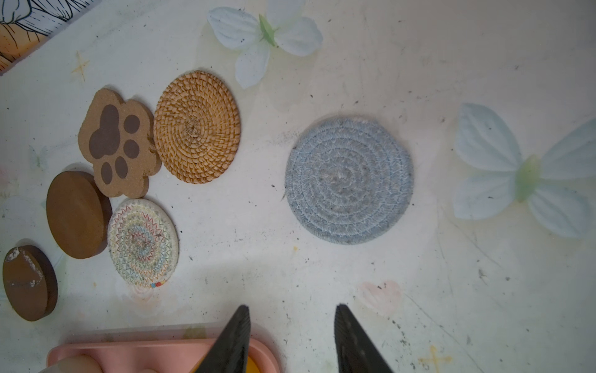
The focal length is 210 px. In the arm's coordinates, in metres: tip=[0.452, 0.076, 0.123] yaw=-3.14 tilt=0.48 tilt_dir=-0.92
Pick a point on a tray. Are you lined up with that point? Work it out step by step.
Tray: pixel (168, 356)
Spot straight below the gripper: (323, 243)
Error right in the picture ~ -0.190 m
Error up in the picture ~ -0.151 m
Picture right, in the arm's axes = (cos(yaw), sin(yaw)) = (cos(-3.14), sin(-3.14)) = (-1.000, -0.002)
Picture up, in the arm's axes = (-sin(yaw), cos(yaw)) = (0.002, -1.000)
Move = error right * picture right + error up * picture up = -0.190 * (-1.000, -0.002) + (-0.151) * (0.002, -1.000) = (0.190, 0.151) m
New position = tip + move = (0.452, 0.076) + (0.190, 0.151) = (0.642, 0.227) m
Distance to move = sqrt(0.190**2 + 0.151**2) = 0.243 m
Lined up (within 0.02 m)? 0.243 >= 0.02, so no
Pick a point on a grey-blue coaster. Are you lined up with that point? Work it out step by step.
Grey-blue coaster: pixel (348, 168)
Spot straight below the gripper: (323, 243)
Error right in the picture ~ 0.022 m
Error up in the picture ~ 0.065 m
Picture right, in the arm's axes = (cos(yaw), sin(yaw)) = (cos(-3.14), sin(-3.14)) = (-1.000, -0.002)
Picture up, in the arm's axes = (-sin(yaw), cos(yaw)) = (0.002, -1.000)
Move = error right * picture right + error up * picture up = 0.022 * (-1.000, -0.002) + 0.065 * (0.002, -1.000) = (-0.022, -0.065) m
New position = tip + move = (0.452, 0.076) + (-0.022, -0.065) = (0.430, 0.011) m
Distance to move = sqrt((-0.022)**2 + (-0.065)**2) = 0.069 m
Lined up (within 0.02 m)? 0.069 >= 0.02, so no
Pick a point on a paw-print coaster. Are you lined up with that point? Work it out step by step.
Paw-print coaster: pixel (116, 145)
Spot straight below the gripper: (323, 243)
Error right in the picture ~ -0.248 m
Error up in the picture ~ 0.093 m
Picture right, in the arm's axes = (cos(yaw), sin(yaw)) = (cos(-3.14), sin(-3.14)) = (-1.000, -0.002)
Picture up, in the arm's axes = (-sin(yaw), cos(yaw)) = (0.002, -1.000)
Move = error right * picture right + error up * picture up = -0.248 * (-1.000, -0.002) + 0.093 * (0.002, -1.000) = (0.248, -0.093) m
New position = tip + move = (0.452, 0.076) + (0.248, -0.093) = (0.700, -0.017) m
Distance to move = sqrt(0.248**2 + (-0.093)**2) = 0.265 m
Lined up (within 0.02 m)? 0.265 >= 0.02, so no
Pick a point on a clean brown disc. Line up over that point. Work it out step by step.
Clean brown disc: pixel (77, 206)
Spot straight below the gripper: (323, 243)
Error right in the picture ~ -0.317 m
Error up in the picture ~ 0.024 m
Picture right, in the arm's axes = (cos(yaw), sin(yaw)) = (cos(-3.14), sin(-3.14)) = (-1.000, -0.002)
Picture up, in the arm's axes = (-sin(yaw), cos(yaw)) = (0.002, -1.000)
Move = error right * picture right + error up * picture up = -0.317 * (-1.000, -0.002) + 0.024 * (0.002, -1.000) = (0.317, -0.023) m
New position = tip + move = (0.452, 0.076) + (0.317, -0.023) = (0.769, 0.053) m
Distance to move = sqrt(0.317**2 + (-0.023)**2) = 0.318 m
Lined up before the move (within 0.02 m)? 0.318 >= 0.02, so no
